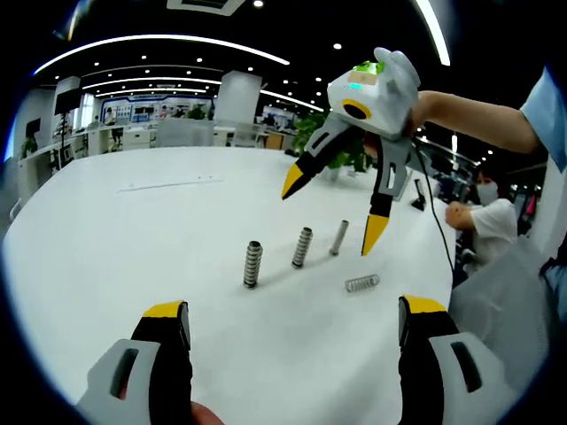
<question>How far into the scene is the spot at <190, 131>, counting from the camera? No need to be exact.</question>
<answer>45 in, roughly.</answer>
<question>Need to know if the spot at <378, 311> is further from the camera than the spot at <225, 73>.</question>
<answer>No.</answer>
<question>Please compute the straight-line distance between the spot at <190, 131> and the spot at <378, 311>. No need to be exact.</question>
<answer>About 58 in.</answer>
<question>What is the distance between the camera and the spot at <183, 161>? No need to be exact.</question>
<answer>Close to 24 in.</answer>
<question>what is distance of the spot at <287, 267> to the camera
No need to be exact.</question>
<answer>10 in from the camera.</answer>
